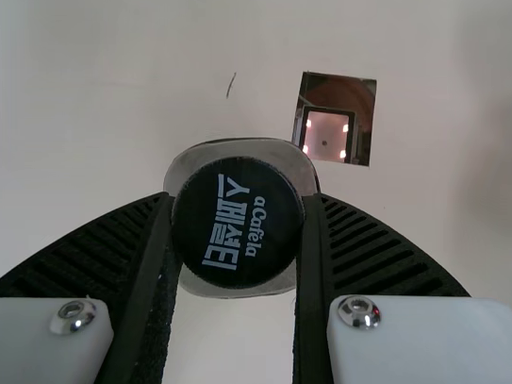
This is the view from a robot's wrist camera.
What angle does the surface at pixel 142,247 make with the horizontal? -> ~56°
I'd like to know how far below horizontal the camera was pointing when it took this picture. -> ~81°
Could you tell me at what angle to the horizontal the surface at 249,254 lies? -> ~10°
